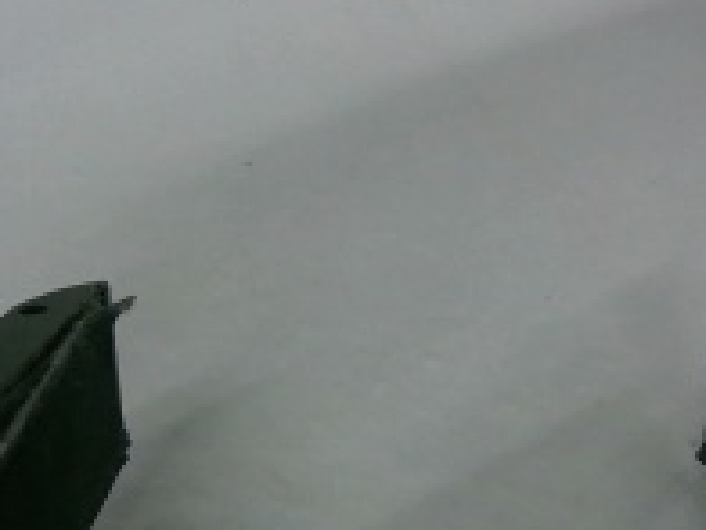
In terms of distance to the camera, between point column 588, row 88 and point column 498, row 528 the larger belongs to point column 588, row 88.
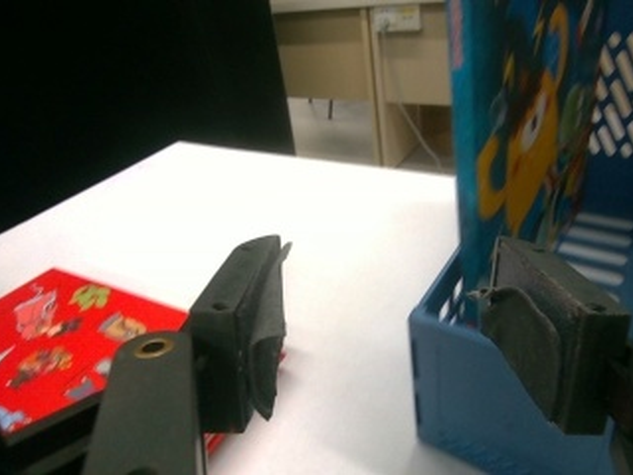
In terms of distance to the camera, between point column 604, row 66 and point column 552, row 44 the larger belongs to point column 604, row 66.
